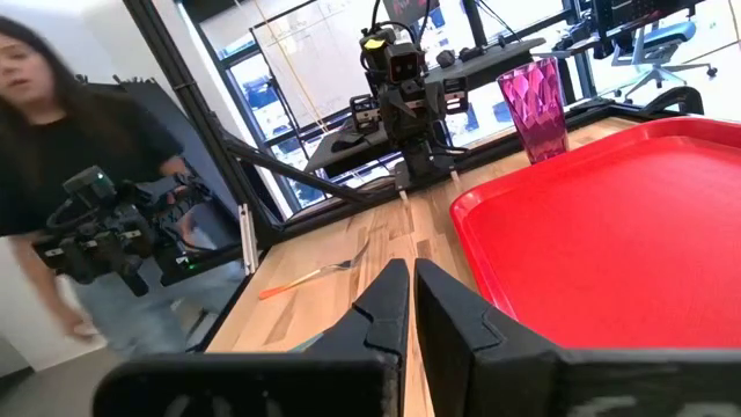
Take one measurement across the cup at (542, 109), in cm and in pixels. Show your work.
Real span ~ 7.3 cm
Edges: (514, 120), (560, 102)
Span in the image = sqrt((560 - 514)**2 + (120 - 102)**2) = 49 px
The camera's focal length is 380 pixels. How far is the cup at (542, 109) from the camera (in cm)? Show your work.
Distance from the camera = focal length * real span / span in the image = 380 * 7.3 / 49 = 56.6 cm
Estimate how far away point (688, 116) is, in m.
0.511
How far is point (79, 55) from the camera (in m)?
2.510
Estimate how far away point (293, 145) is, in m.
3.511
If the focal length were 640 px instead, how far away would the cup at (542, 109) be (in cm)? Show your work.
Distance from the camera = focal length * real span / span in the image = 640 * 7.3 / 49 = 95.3 cm
